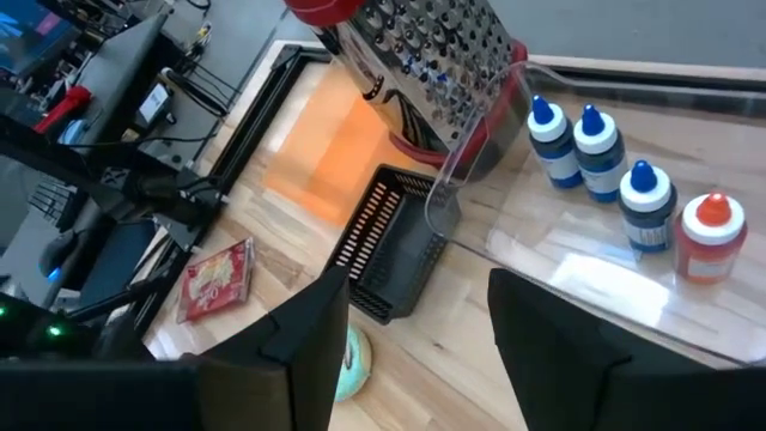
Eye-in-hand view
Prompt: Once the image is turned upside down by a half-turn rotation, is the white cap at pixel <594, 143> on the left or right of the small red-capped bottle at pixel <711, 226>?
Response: right

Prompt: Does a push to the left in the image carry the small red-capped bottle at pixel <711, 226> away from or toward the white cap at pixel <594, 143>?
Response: toward

